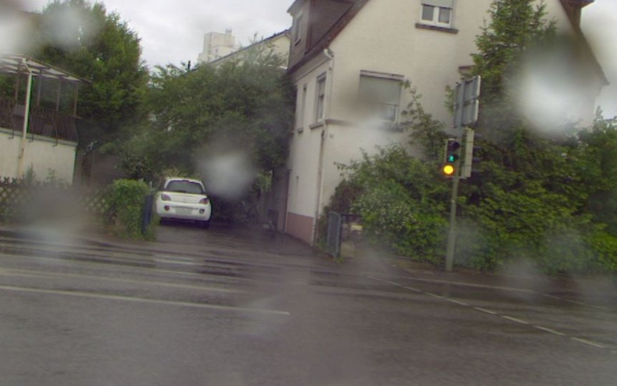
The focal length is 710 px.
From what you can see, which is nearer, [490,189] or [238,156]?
[490,189]

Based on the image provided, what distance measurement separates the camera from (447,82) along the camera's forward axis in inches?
798

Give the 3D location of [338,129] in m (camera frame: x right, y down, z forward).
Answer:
(0.82, -1.69, 19.62)

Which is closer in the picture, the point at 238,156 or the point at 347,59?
the point at 347,59

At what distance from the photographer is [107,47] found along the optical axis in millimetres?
31430

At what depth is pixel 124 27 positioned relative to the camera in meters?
33.4

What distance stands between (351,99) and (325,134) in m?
1.19

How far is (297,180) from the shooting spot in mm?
23225

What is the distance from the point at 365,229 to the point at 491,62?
603 cm

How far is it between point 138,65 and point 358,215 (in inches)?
761

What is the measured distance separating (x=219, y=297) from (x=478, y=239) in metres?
9.46

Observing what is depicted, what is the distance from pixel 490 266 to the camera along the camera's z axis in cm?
1729

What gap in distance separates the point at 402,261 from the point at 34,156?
1184cm

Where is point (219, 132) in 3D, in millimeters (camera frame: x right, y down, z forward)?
(-2845, -1850, 22565)

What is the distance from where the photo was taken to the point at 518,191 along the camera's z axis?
17.7m

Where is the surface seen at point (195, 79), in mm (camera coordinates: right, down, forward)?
(-3884, -3755, 24252)

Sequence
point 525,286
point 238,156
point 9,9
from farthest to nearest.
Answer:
point 9,9, point 238,156, point 525,286

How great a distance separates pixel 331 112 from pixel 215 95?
17.9 feet

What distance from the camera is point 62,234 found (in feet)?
46.3

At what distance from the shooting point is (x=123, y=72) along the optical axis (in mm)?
31696

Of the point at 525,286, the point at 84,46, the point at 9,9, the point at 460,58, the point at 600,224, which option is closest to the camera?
the point at 525,286

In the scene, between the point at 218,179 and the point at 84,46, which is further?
the point at 84,46

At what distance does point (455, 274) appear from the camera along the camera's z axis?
55.5 ft
